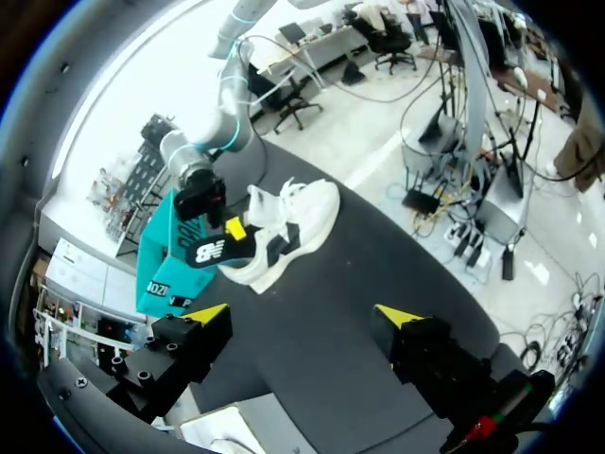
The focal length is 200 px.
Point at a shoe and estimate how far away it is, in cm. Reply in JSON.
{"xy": [295, 221], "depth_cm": 37.3}
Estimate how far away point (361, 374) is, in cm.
25.4
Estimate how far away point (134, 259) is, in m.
2.64
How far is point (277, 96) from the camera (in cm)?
179.3
